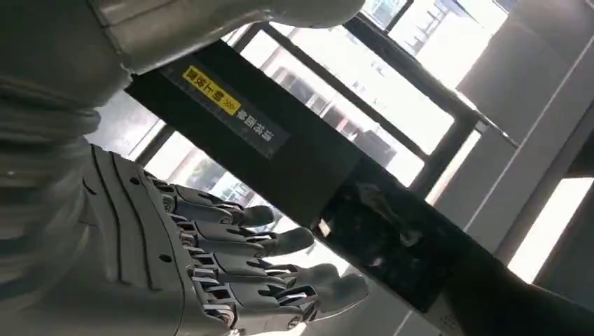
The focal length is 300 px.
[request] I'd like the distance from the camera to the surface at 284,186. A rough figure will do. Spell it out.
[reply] forty-six centimetres
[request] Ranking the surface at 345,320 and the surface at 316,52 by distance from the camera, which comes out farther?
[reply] the surface at 316,52
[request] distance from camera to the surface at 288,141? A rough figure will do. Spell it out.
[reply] forty-six centimetres
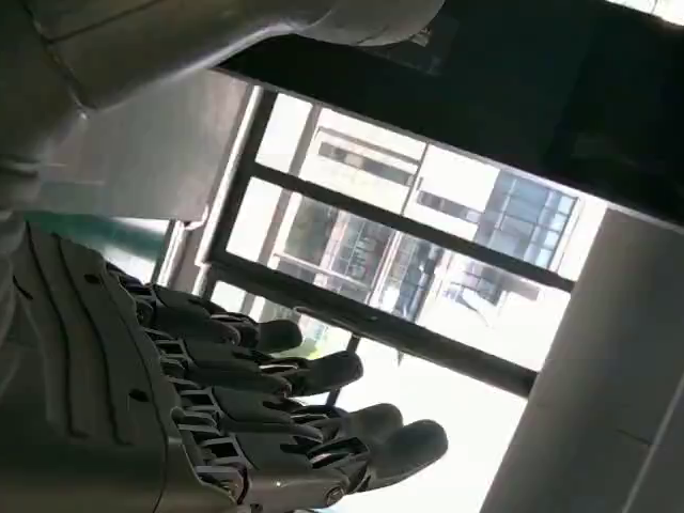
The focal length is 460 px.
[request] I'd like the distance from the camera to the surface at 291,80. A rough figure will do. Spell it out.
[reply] forty-two centimetres
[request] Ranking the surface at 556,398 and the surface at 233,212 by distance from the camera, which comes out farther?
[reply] the surface at 233,212
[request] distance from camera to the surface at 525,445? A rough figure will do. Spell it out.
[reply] two hundred fifty-eight centimetres
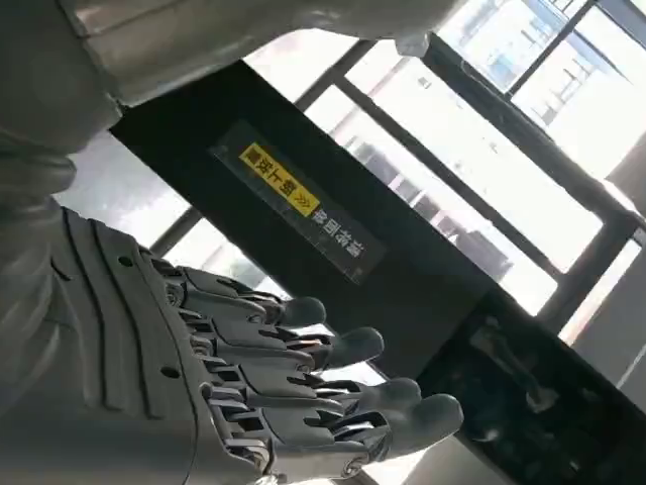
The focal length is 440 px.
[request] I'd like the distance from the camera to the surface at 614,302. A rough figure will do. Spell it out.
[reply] two hundred seventy-one centimetres
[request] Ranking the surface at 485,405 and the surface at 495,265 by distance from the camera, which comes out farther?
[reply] the surface at 495,265
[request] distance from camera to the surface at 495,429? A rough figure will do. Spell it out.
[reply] forty-three centimetres
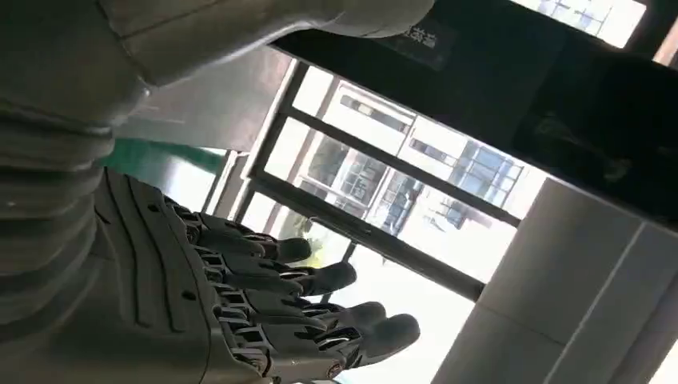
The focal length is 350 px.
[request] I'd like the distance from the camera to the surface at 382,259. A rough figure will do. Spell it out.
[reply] three hundred two centimetres
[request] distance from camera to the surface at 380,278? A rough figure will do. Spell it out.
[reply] three hundred five centimetres
